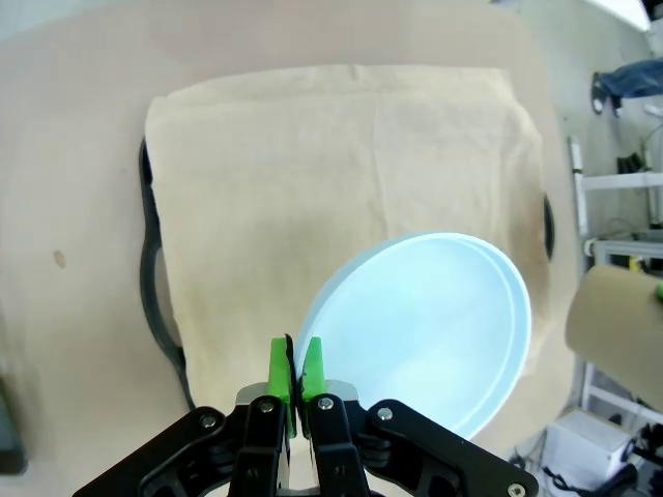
Operator: Could you estimate how far the mat @ (312, 176) is from the camera in m?
Robot: 0.324 m
Operator: Could you estimate how far the bowl @ (425, 331) is from the camera in m?
Robot: 0.171 m
Operator: Could you estimate how far pixel (614, 475) is from the camera in m?
Robot: 1.261 m
Operator: Could you estimate how far pixel (462, 284) is from the camera in m?
Robot: 0.167 m
Operator: Could you estimate how far pixel (386, 257) is from the camera in m?
Robot: 0.157 m
Operator: Could you estimate how far pixel (384, 431) is from the camera in m?
Robot: 0.096 m
Operator: Find the distance between pixel (361, 134) and the camera. Use m.
Robot: 0.330 m
Operator: How much extra distance from the camera does pixel (405, 180) have compared with pixel (406, 411) in m?
Robot: 0.246 m
